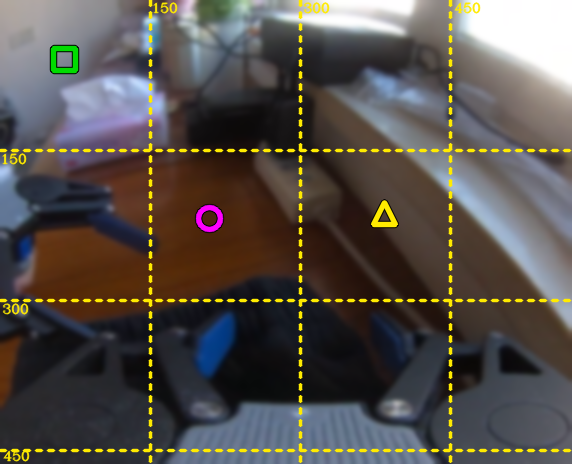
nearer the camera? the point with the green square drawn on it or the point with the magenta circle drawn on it the point with the magenta circle drawn on it
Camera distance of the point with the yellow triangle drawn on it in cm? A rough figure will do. 29 centimetres
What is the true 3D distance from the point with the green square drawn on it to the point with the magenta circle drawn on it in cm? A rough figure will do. 162 centimetres
